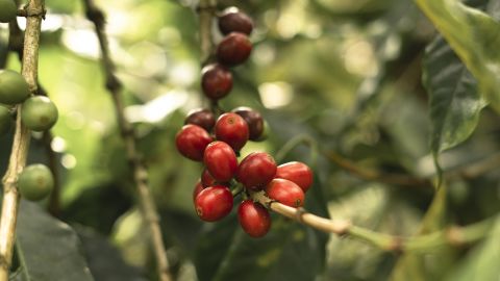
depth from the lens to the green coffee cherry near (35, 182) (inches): 15.4
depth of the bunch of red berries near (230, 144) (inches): 17.0
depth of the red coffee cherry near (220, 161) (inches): 16.2
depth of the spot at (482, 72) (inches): 16.5
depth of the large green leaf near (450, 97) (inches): 19.5
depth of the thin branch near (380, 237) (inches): 13.8
